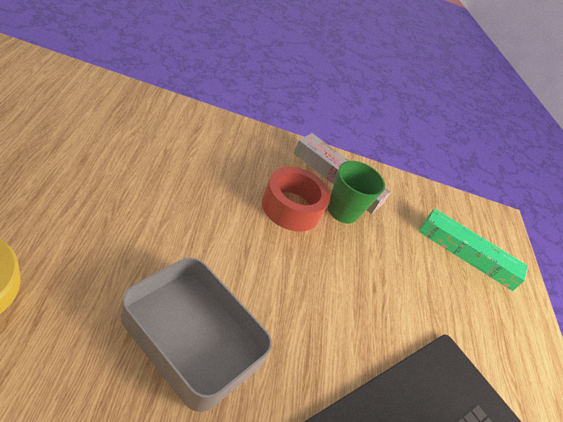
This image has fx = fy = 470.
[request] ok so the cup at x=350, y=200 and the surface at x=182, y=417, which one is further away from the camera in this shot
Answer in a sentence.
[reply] Ranking the cup at x=350, y=200 and the surface at x=182, y=417 by depth, the farther comes out as the cup at x=350, y=200.
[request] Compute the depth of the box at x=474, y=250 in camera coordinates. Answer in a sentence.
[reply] The camera sees the box at x=474, y=250 at a depth of 84.1cm.
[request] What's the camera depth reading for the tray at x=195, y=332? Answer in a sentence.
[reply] Along the camera's viewing axis, the tray at x=195, y=332 is 60.5cm out.
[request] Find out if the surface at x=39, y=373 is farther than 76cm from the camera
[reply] no
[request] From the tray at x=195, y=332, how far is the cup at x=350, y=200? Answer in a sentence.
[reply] distance from the tray at x=195, y=332 to the cup at x=350, y=200 is roughly 33.8cm
